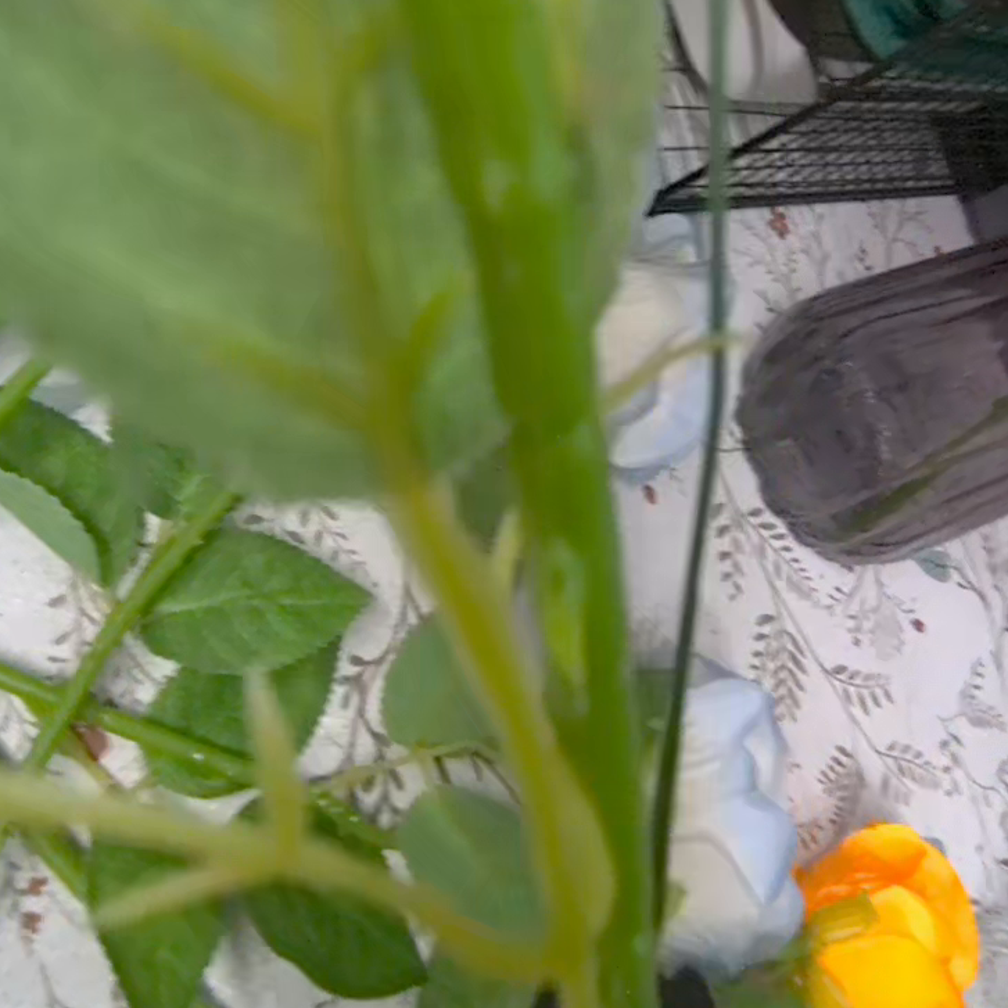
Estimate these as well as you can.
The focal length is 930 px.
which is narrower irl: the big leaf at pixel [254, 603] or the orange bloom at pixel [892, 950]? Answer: big leaf
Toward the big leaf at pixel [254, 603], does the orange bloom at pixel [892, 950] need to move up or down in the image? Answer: up
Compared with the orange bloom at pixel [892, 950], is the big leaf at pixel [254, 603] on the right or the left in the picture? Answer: left
